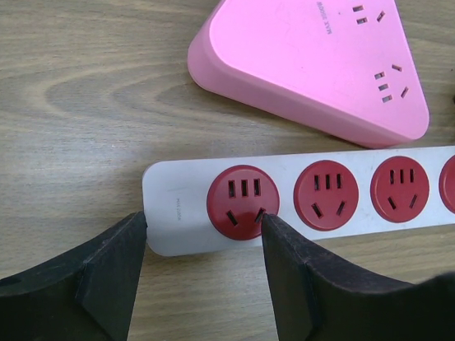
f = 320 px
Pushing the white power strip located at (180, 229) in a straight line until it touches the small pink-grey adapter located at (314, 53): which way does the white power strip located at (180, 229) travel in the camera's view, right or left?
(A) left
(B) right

(B) right

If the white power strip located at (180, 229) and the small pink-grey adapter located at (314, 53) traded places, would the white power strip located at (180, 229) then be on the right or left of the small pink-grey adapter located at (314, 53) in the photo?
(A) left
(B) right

(B) right

